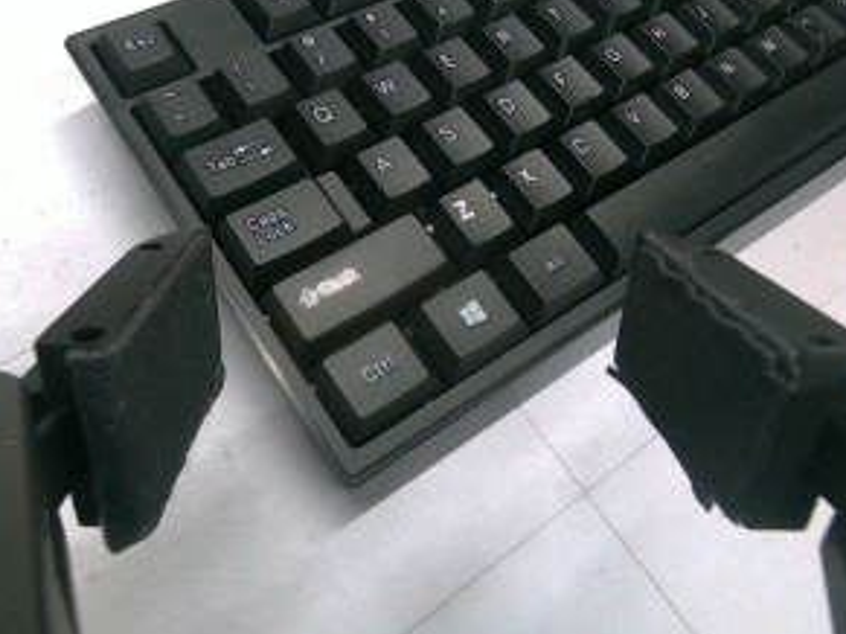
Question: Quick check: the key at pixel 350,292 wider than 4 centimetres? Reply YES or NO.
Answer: NO

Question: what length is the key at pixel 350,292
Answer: My estimate is 3.9 centimetres.

